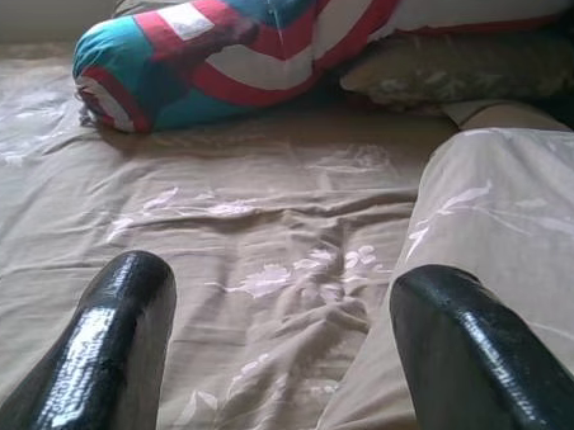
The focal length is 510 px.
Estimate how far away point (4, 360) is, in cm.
50.2
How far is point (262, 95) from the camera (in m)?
0.87
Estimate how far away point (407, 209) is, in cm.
70.5
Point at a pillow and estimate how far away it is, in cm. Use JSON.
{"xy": [410, 70], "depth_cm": 84.2}
